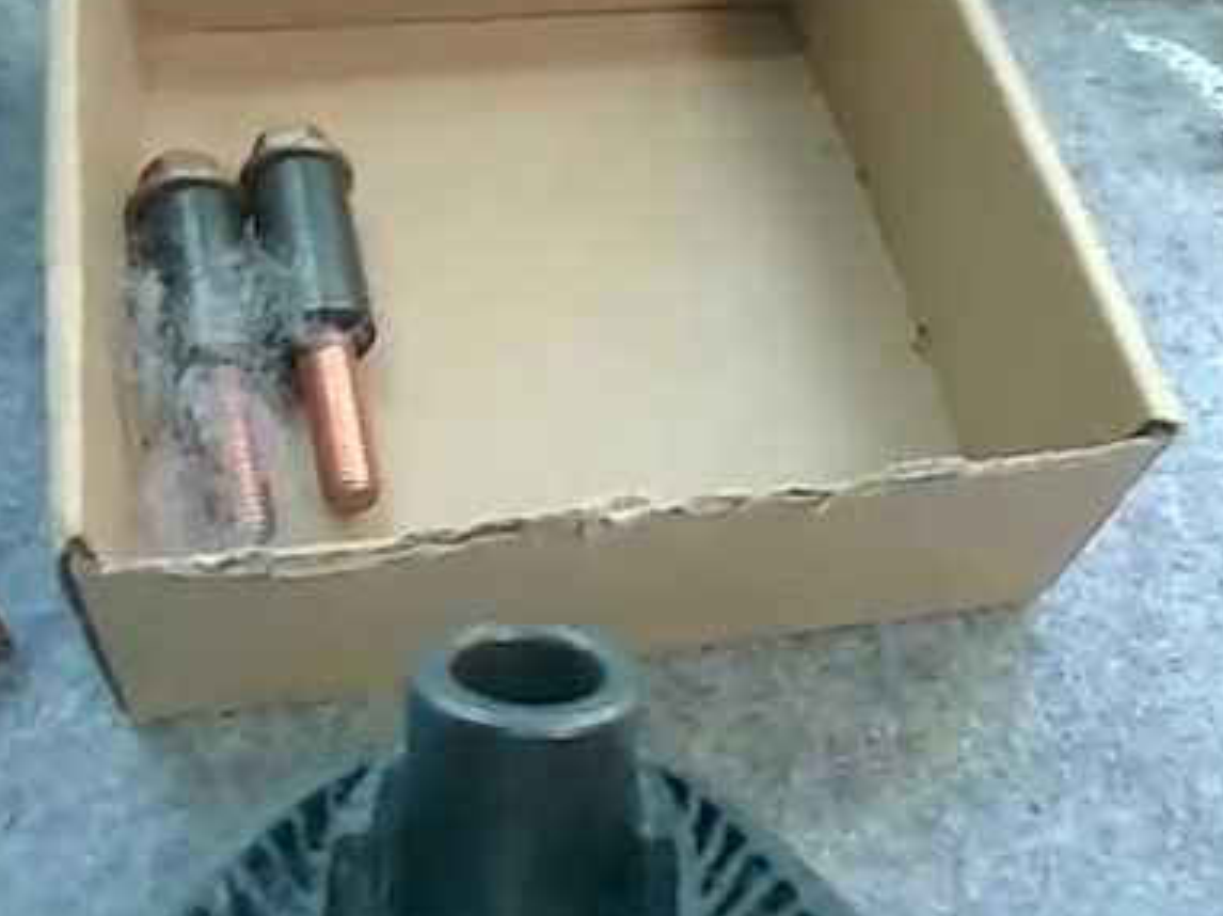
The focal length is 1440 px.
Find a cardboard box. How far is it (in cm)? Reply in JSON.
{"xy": [763, 347], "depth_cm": 26.7}
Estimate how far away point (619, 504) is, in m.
0.19
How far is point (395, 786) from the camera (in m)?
0.12
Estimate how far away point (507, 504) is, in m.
0.24
